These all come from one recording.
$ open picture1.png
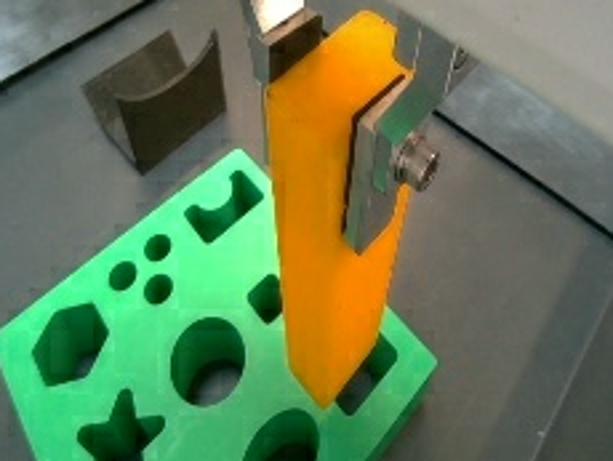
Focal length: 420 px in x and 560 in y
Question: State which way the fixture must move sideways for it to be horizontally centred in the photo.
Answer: Right

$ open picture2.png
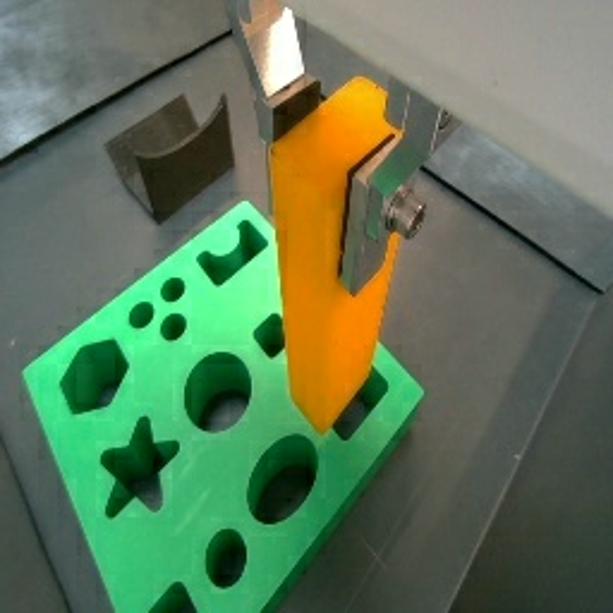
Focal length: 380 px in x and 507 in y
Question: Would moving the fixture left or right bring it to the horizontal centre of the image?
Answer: Right

